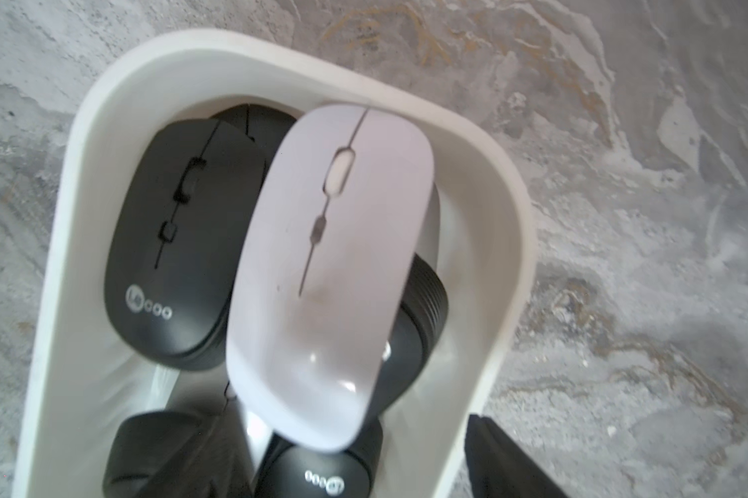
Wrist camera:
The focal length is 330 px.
How much reach is still needed along the approach axis to get level with the white mouse at pixel 346,191 in inches?
Answer:
The fingertips would draw even with the white mouse at pixel 346,191 after a forward move of 1.5 in.
Is the white mouse at pixel 346,191 on the gripper's line, within 1 in?
Answer:
No
From the wrist cam's point of view, where is the storage box at pixel 193,72 relative to the gripper's aim, horizontally and vertically in inches?
Answer:
Before approaching the storage box at pixel 193,72, the arm must first move 2.2 in to the left and 3.4 in up.
Does the TCP fall short of the black mouse at pixel 312,488 after 4 in along its heading?
Answer:
No
